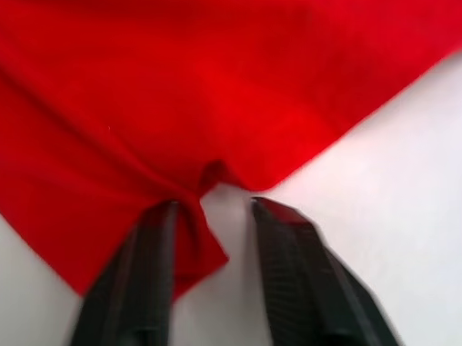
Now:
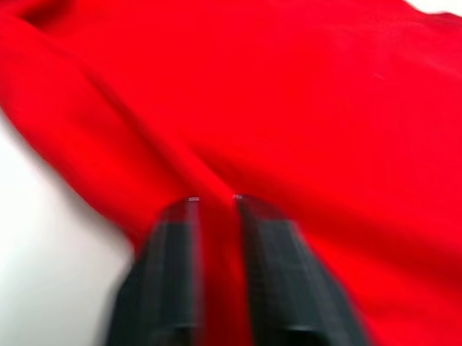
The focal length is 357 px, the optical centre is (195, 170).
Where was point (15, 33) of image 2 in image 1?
out of view
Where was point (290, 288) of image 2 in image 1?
on the gripper
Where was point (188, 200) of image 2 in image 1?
on the gripper
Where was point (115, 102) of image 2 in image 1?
out of view
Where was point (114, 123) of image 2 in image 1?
out of view
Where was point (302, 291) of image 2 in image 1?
on the gripper
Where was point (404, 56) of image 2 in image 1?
out of view
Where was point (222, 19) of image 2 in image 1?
out of view
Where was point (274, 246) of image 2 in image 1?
on the gripper
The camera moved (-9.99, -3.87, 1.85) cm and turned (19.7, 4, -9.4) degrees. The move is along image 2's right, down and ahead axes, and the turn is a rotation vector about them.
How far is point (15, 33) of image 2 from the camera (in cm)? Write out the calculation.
Same point in image 1: out of view, so can't triangulate
Depth by eye ≈ 17.1 cm
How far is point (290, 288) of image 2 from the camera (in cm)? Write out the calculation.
Same point in image 1: it moves with the camera, so can't triangulate
Depth by eye ≈ 6.1 cm
